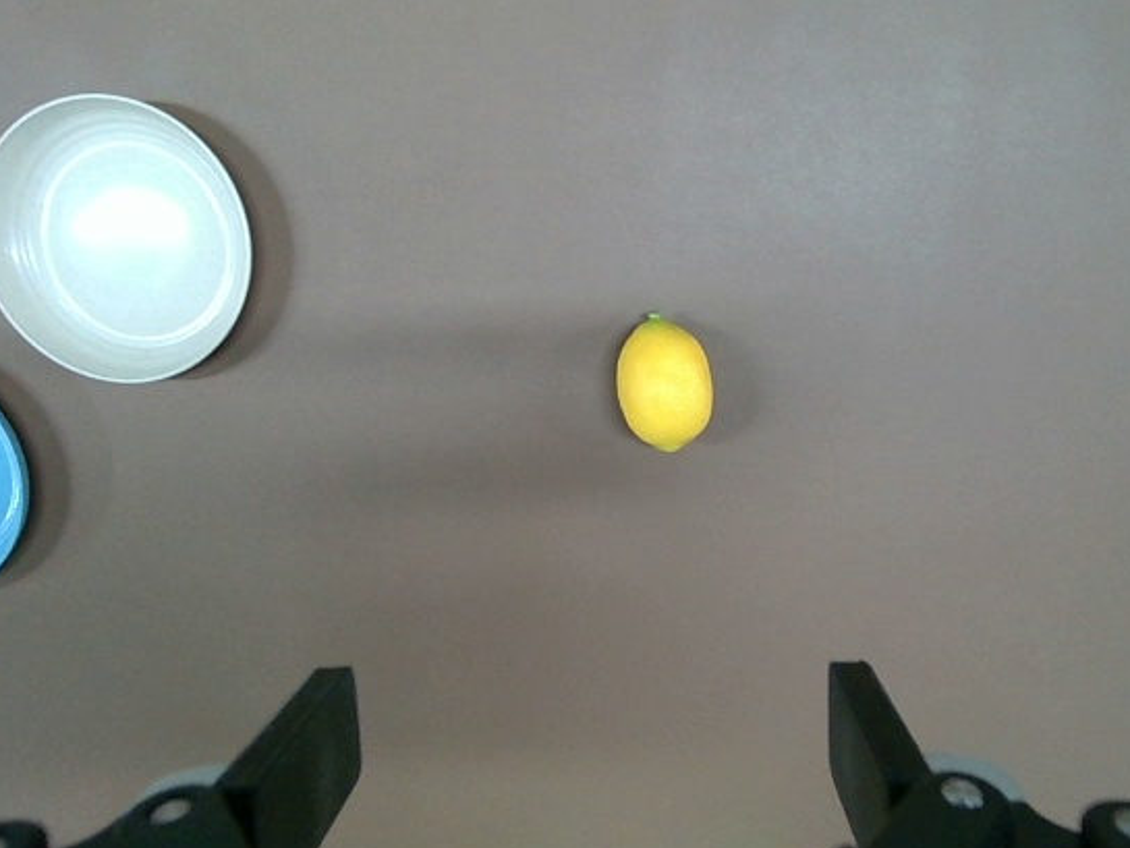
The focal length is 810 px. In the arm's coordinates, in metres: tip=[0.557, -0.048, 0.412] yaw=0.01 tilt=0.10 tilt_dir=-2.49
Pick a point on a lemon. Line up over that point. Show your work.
Lemon: at (664, 374)
Where the gripper would land: (668, 380)
Error right in the picture ≈ -0.003 m
Error up in the picture ≈ 0.004 m
Picture right, in the arm's axes = (cos(yaw), sin(yaw)) = (cos(0.01), sin(0.01)) = (1.000, 0.010)
Picture up, in the arm's axes = (-sin(yaw), cos(yaw)) = (-0.010, 1.000)
Move = error right × picture right + error up × picture up = -0.003 × (1.000, 0.010) + 0.004 × (-0.010, 1.000) = (-0.003, 0.004) m
Goal = tip + move = (0.557, -0.048) + (-0.003, 0.004) = (0.554, -0.044) m
Length of the move = √((-0.003)² + 0.004²) = 0.005 m
Lined up before the move (within 0.02 m)? 0.005 < 0.02, so yes
